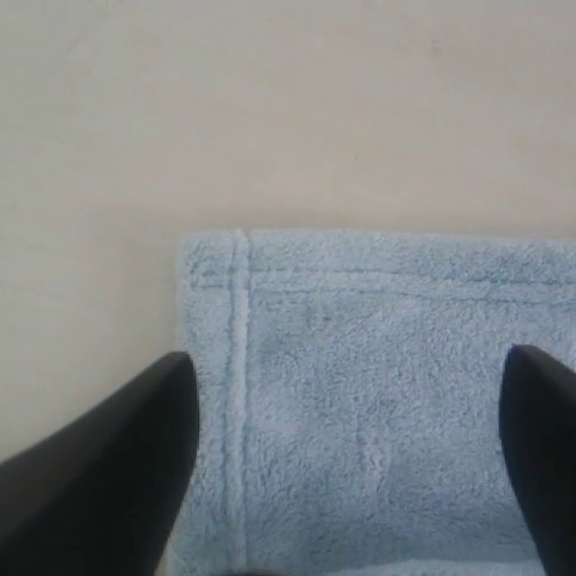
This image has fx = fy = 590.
Tell me how much farther the gripper must advance to line up with the towel @ (389, 384). Give it in centimeters. Reply in plain English. Projected onto the approach axis, the distance from the fingertips to the towel @ (389, 384) comes to 7.1 centimetres.
Should you shift left or right to be lined up with the stitched hem @ (239, 361)? Reply in plain English. To bring the tool in line with the stitched hem @ (239, 361), nudge it left.
Does the towel @ (389, 384) lie on the left-hand or right-hand side of the gripper? Reply in plain English. Measured against the claw, the towel @ (389, 384) lies right.
Advance the TCP 3 centimetres along its approach direction: would it remain short of the stitched hem @ (239, 361)? Yes or no? Yes
